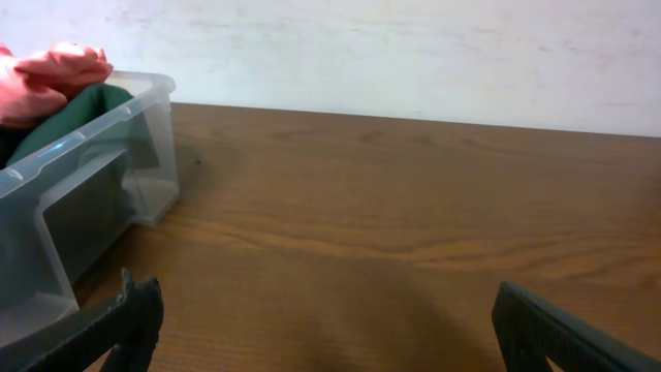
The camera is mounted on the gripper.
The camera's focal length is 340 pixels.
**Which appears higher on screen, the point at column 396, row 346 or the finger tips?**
The finger tips are higher in the picture.

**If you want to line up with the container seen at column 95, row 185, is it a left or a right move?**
Left!

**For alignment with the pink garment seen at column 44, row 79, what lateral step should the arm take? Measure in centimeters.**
That's 24 centimeters left.

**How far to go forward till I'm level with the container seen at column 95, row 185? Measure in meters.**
That'd be 0.18 meters.

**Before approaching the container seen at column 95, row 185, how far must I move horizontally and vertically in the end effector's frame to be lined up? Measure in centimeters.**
The gripper should go 20 centimeters left and 5 centimeters down.

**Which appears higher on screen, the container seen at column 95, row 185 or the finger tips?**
In the picture, the container seen at column 95, row 185 appears higher than the finger tips.

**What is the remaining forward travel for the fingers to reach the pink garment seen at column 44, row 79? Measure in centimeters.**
About 22 centimeters.

